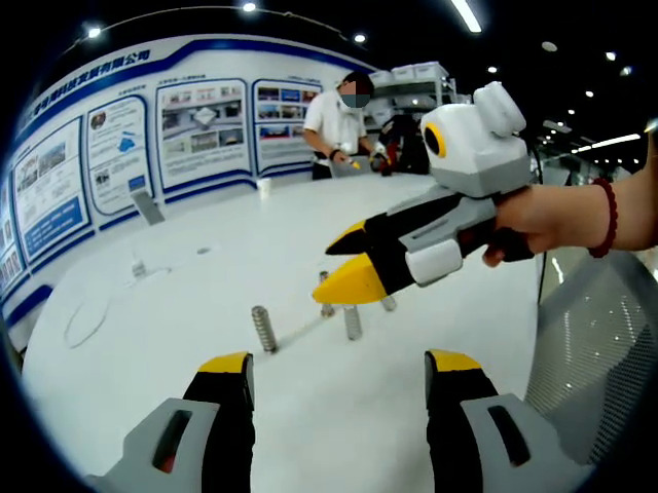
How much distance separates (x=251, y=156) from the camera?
2.036 meters

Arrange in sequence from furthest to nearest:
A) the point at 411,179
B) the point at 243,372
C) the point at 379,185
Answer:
the point at 411,179, the point at 379,185, the point at 243,372

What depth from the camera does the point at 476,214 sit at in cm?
11.0

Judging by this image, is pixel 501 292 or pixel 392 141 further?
pixel 392 141

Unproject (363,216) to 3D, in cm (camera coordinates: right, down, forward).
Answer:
(8.1, -10.3, 61.6)

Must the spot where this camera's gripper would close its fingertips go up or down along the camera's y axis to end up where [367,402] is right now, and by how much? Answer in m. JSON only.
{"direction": "down", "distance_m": 0.070}

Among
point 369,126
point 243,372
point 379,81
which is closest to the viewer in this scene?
point 243,372

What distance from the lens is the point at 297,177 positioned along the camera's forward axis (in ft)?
8.348

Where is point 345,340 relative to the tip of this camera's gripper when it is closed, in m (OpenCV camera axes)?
(0.008, 0.036, 0.105)

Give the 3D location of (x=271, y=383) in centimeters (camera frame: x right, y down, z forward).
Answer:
(-5.9, 12.3, 17.2)

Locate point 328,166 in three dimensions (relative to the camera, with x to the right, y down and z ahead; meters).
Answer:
(-0.047, -0.623, 1.513)

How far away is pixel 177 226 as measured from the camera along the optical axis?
26.39 inches

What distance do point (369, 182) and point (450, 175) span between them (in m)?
1.146

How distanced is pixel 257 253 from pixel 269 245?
0.037 m

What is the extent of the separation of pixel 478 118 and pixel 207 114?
229.8 centimetres

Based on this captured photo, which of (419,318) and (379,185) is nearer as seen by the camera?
(419,318)

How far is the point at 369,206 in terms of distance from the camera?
2.307 ft

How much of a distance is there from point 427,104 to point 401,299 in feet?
13.059

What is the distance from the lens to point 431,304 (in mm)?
263

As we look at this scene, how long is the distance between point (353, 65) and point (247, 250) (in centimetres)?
347.4

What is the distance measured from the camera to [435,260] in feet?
0.390

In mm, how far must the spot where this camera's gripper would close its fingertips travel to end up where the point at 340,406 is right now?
80

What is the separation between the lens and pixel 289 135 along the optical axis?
7.368 feet

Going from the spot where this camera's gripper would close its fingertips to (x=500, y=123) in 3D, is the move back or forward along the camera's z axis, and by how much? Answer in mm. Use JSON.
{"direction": "back", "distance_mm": 32}

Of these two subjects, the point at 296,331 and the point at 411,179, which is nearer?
the point at 296,331

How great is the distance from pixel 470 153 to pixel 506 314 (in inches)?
9.44

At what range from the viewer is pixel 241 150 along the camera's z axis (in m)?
1.933
